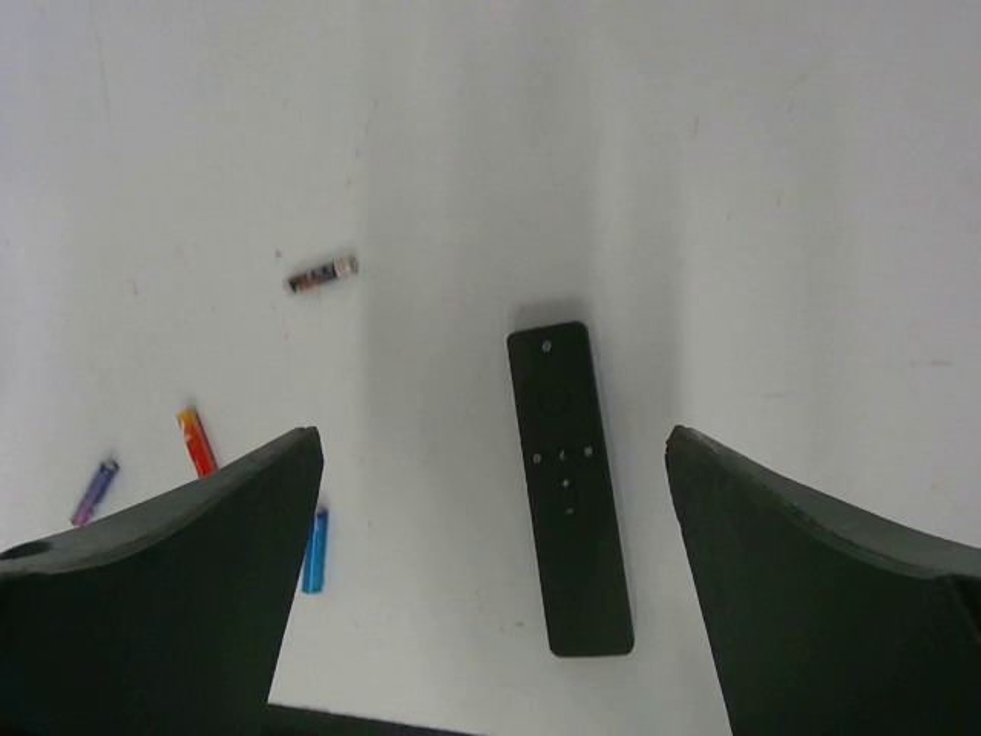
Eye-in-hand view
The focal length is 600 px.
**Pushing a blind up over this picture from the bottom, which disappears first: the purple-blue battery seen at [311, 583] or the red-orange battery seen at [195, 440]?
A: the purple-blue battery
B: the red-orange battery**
A

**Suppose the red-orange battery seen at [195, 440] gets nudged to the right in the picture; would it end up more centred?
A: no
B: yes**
B

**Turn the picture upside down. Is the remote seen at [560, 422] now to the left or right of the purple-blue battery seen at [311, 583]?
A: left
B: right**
A

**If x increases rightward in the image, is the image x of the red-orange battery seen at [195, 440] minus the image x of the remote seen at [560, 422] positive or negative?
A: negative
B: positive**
A

